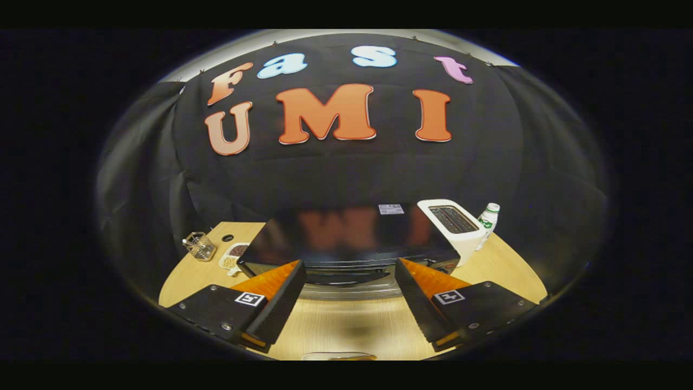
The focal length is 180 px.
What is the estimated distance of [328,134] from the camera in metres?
0.549

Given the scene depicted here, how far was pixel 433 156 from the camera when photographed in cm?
58.0

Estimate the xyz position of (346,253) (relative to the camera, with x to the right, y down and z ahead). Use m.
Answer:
(-0.007, 0.091, 0.261)

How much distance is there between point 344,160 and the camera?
59.9 centimetres

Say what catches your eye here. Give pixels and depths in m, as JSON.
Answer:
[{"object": "wooden table", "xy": [347, 325], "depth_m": 0.278}, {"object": "toaster oven", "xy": [347, 244], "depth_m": 0.284}]

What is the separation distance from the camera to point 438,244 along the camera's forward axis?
259 millimetres

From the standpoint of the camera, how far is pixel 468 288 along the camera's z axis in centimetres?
7.1

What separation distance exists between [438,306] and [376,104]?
60.1 cm

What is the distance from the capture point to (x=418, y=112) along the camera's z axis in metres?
0.497

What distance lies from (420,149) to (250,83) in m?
0.689

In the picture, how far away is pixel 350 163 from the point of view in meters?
0.603

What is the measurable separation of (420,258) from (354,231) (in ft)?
0.435

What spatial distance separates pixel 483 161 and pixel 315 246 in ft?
2.397

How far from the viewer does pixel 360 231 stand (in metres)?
0.319

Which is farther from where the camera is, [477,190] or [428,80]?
[477,190]

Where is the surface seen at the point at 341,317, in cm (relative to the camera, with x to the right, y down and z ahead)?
(-1.9, 28.0, 29.9)

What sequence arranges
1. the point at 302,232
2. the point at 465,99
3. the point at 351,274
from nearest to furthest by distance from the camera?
the point at 351,274
the point at 302,232
the point at 465,99
